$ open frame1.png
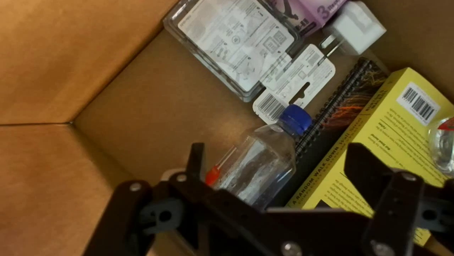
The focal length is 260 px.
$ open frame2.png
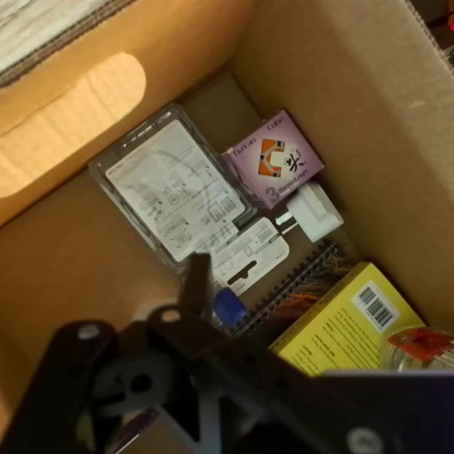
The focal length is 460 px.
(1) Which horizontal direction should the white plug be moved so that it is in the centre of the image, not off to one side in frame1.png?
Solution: left
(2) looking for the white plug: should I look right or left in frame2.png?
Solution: right
